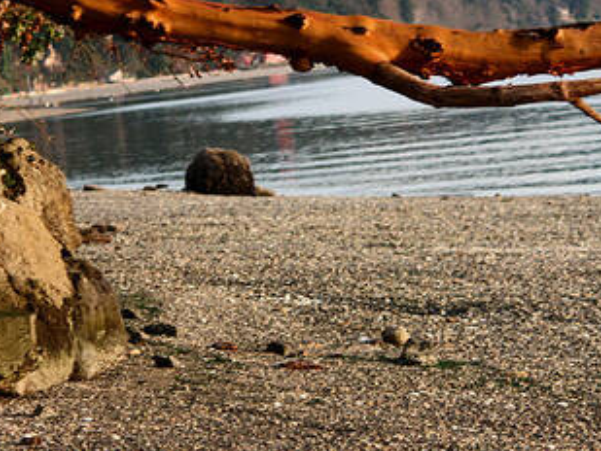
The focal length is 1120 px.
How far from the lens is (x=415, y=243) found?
16254mm

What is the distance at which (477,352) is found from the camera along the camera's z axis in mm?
9477

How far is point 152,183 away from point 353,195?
9.08 meters

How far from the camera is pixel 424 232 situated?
59.0ft

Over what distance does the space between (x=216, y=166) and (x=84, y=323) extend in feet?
72.8

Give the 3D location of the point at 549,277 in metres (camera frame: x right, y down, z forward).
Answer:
(2.86, 0.59, 12.76)

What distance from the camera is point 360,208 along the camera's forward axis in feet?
77.5

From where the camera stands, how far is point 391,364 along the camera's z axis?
9.05 m

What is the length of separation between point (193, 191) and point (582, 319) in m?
20.5

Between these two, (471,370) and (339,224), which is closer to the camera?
(471,370)

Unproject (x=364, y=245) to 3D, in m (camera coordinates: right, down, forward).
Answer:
(0.92, 0.29, 15.91)

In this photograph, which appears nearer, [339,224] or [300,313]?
[300,313]

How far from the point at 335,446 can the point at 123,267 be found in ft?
20.7

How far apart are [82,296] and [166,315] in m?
2.09

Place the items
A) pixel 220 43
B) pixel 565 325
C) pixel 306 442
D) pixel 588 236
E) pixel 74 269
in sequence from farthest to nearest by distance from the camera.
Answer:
pixel 588 236
pixel 565 325
pixel 74 269
pixel 306 442
pixel 220 43

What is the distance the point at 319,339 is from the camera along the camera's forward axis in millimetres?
9910

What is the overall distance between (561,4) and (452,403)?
240 ft

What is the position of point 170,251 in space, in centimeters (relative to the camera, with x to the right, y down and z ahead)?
(-166, 33, 1431)

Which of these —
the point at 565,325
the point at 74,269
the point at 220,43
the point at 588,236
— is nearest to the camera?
the point at 220,43

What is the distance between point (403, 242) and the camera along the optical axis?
16.5 meters

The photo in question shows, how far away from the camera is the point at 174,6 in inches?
203

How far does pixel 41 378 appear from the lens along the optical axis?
7816mm

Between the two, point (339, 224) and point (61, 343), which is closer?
point (61, 343)
